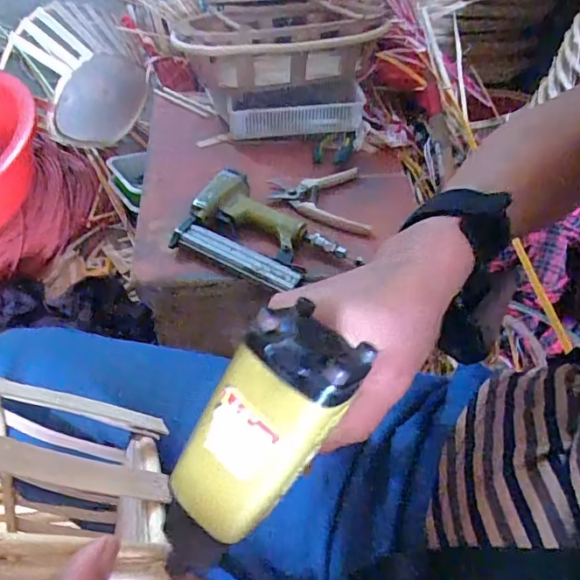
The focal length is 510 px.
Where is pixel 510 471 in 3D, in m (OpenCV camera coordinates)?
(0.116, 0.096, 0.276)

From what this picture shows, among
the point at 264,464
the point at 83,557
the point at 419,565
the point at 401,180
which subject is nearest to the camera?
the point at 264,464

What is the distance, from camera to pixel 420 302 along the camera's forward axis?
0.831 feet

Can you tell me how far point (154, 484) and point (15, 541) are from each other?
0.267 feet

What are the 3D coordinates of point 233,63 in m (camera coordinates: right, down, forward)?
(-0.106, -0.417, 0.940)

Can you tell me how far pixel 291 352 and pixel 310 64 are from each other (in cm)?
86.1

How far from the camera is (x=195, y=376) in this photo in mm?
442

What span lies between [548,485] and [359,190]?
651 mm

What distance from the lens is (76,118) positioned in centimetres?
110.1

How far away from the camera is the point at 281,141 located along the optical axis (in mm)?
924

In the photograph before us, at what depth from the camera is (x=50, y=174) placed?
1.041 meters

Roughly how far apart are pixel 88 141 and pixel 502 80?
1.200 metres

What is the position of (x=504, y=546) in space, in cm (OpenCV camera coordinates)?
(10.2, 12.2, 24.9)

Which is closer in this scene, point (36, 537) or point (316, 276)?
point (36, 537)

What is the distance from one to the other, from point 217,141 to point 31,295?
1.375 ft

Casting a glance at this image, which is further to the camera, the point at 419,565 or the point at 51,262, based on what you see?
the point at 51,262

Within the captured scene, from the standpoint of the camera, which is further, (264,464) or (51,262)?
(51,262)

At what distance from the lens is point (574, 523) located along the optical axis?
24.3 cm

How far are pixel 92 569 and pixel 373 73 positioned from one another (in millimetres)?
948

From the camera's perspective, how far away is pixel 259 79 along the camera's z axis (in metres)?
1.009

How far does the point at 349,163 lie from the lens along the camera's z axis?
2.864 feet

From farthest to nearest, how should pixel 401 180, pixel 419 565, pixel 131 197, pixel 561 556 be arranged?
pixel 131 197 > pixel 401 180 > pixel 419 565 > pixel 561 556

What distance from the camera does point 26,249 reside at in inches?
37.00
